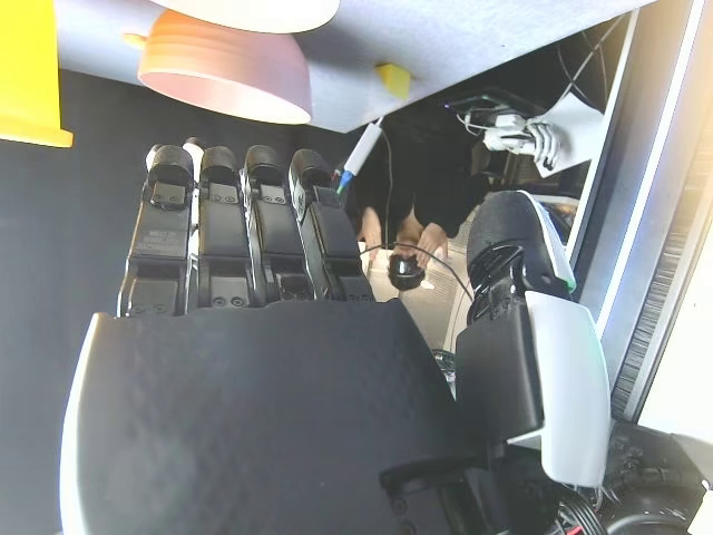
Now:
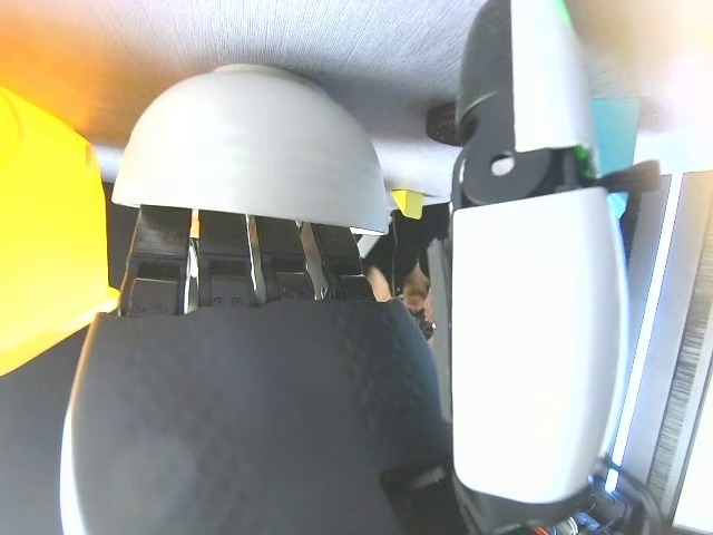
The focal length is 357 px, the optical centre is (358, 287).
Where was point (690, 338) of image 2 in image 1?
[673, 238]
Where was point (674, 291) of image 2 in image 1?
[663, 192]
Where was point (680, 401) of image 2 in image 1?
[656, 303]
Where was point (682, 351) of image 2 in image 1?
[664, 252]
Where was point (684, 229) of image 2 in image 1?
[680, 126]
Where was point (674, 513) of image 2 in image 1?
[638, 414]
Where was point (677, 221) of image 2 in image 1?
[674, 118]
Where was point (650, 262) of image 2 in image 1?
[641, 164]
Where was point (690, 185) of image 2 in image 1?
[691, 79]
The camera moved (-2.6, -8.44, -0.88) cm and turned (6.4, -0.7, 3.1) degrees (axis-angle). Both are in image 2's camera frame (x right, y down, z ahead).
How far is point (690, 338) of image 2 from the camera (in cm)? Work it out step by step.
Same point in image 1: (673, 238)
Lens distortion: too large to triangulate
Depth ~ 36.5 cm
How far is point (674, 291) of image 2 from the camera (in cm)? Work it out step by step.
Same point in image 1: (663, 192)
Lens distortion: too large to triangulate
Depth ~ 38.3 cm
